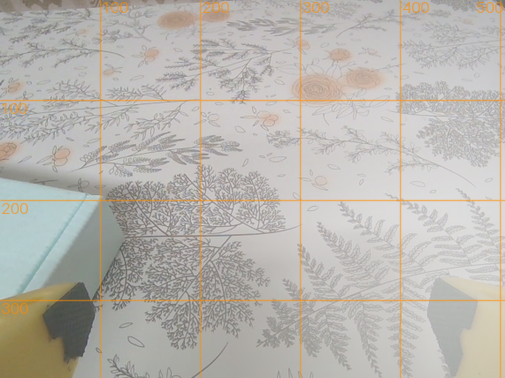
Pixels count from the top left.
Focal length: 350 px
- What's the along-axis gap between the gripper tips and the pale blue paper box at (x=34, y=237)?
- around 0.049 m
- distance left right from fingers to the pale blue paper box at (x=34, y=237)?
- left 0.095 m
